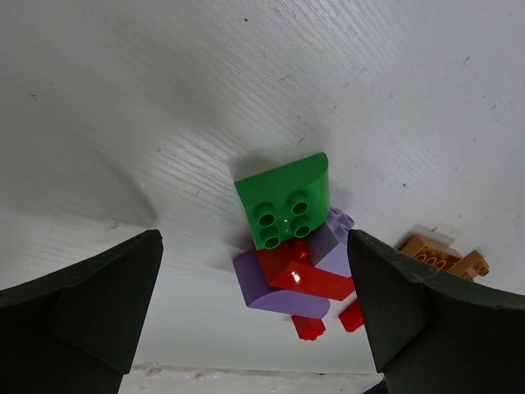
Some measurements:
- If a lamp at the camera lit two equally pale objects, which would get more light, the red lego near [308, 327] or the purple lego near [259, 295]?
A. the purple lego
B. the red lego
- A
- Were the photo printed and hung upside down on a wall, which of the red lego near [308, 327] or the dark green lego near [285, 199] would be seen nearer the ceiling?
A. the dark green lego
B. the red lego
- B
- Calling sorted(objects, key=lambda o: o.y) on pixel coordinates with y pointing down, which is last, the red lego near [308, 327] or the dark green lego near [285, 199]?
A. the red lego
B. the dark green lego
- A
